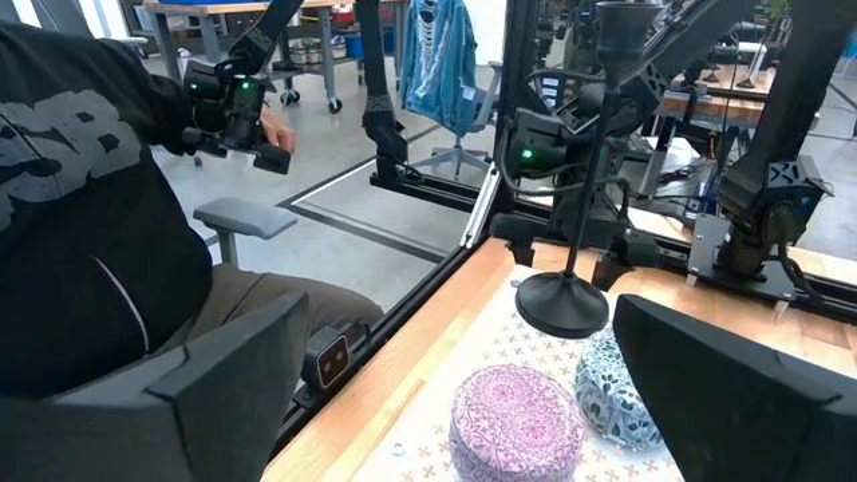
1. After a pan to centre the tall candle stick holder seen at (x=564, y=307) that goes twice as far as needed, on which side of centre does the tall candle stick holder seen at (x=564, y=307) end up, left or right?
left
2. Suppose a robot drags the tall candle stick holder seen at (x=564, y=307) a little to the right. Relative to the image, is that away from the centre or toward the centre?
away from the centre
